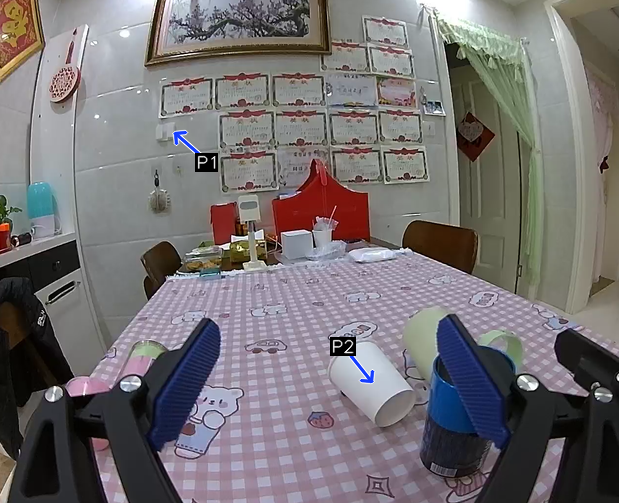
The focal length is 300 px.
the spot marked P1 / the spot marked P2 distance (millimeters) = 1396
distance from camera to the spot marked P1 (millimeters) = 1271
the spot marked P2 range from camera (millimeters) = 284
